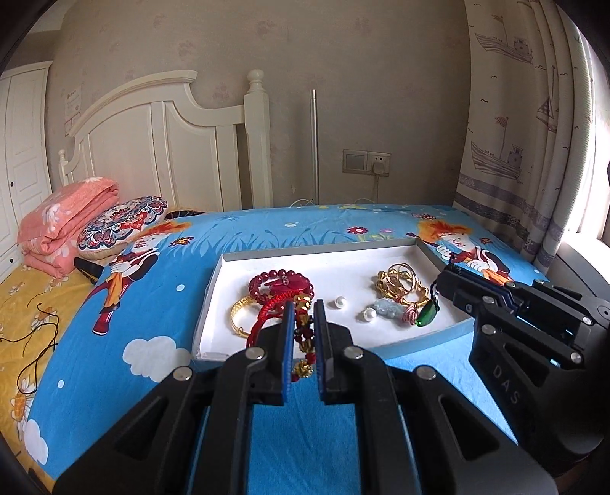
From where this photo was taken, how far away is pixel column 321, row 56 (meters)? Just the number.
0.625

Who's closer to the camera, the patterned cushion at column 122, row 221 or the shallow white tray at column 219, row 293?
shallow white tray

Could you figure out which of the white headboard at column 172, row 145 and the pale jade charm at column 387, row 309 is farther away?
white headboard

